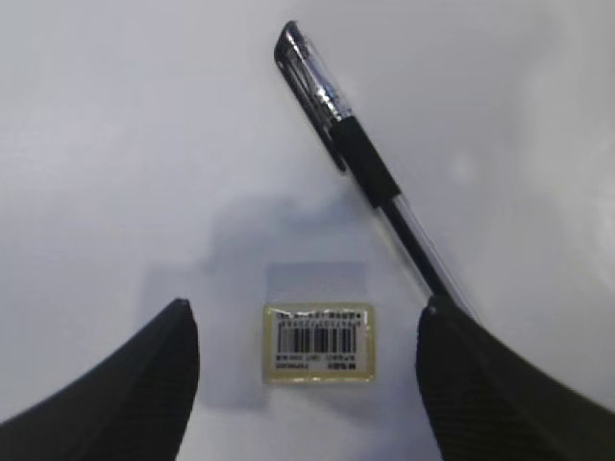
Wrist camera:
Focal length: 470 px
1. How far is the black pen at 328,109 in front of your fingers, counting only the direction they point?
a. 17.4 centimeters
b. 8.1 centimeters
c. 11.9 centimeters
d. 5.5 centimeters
d.
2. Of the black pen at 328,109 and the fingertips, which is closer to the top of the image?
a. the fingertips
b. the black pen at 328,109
b.
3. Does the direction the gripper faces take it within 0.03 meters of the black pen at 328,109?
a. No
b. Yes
a.
